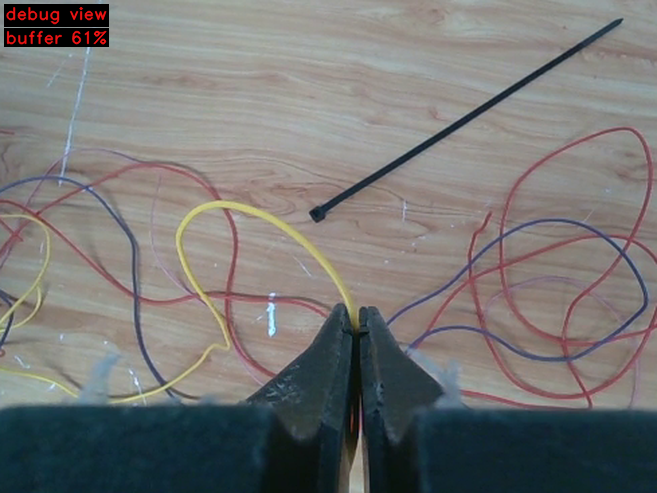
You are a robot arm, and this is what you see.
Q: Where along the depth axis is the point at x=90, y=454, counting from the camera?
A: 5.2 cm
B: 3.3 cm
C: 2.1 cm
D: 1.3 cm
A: B
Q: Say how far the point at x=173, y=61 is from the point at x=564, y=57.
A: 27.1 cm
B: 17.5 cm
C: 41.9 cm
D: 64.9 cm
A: A
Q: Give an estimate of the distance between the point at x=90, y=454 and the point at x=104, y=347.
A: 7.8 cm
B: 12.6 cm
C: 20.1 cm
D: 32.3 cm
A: D
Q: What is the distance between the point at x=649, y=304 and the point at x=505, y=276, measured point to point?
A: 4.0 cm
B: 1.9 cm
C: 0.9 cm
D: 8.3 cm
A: D
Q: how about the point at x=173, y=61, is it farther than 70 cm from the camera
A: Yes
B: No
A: B
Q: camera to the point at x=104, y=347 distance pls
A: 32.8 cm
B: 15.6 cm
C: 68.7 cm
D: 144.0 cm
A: A
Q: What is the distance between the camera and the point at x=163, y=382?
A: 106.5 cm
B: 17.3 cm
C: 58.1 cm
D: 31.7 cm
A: D
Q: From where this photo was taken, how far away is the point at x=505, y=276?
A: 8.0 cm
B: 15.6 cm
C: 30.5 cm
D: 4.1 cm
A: C
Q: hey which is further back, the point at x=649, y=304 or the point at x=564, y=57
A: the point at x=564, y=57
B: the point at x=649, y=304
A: A
